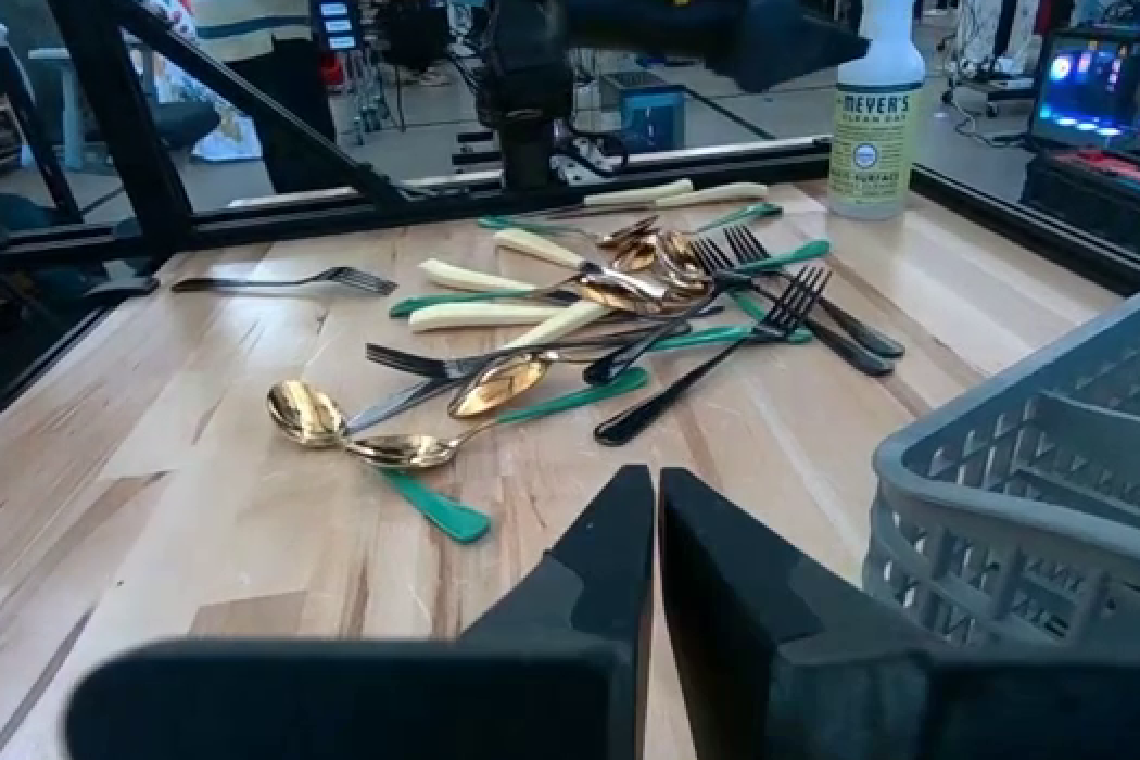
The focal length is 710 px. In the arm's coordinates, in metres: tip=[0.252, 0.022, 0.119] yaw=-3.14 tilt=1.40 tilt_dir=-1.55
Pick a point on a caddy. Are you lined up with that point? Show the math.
Caddy: pixel (1117, 489)
Going straight down, the gripper lands: below the picture
Error right in the picture ≈ 0.100 m
Error up in the picture ≈ 0.035 m
Picture right, in the arm's axes = (cos(yaw), sin(yaw)) = (cos(-3.14), sin(-3.14)) = (-1.000, -0.002)
Picture up, in the arm's axes = (-sin(yaw), cos(yaw)) = (0.002, -1.000)
Move = error right × picture right + error up × picture up = 0.100 × (-1.000, -0.002) + 0.035 × (0.002, -1.000) = (-0.100, -0.035) m
Goal = tip + move = (0.252, 0.022) + (-0.100, -0.035) = (0.152, -0.013) m
Length of the move = √((-0.100)² + (-0.035)²) = 0.106 m
Lined up (within 0.02 m)? 0.106 ≥ 0.02, so no
